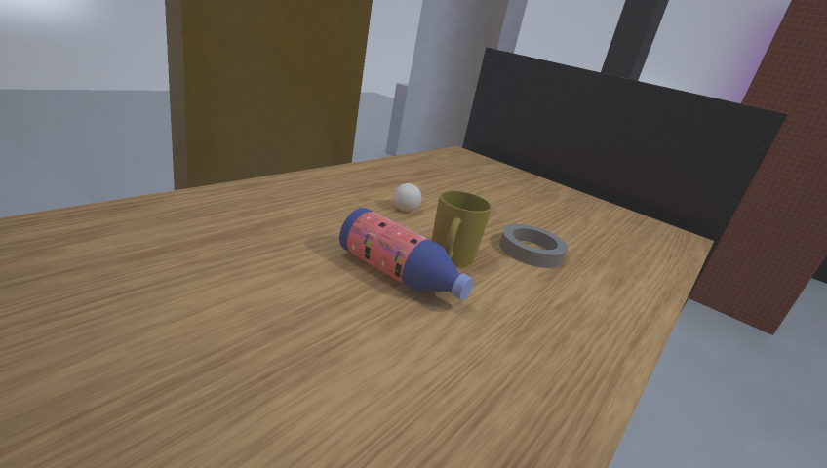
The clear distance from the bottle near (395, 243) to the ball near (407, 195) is 13.7 cm.
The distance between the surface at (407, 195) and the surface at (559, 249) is 26.9 cm.
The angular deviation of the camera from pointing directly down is 65 degrees.
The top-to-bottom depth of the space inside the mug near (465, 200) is 8.8 cm.
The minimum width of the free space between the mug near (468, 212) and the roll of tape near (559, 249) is 6.7 cm.
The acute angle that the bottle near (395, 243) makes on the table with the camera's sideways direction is 38 degrees.
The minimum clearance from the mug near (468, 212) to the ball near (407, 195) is 10.7 cm.
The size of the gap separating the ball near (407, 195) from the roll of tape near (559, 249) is 15.4 cm.
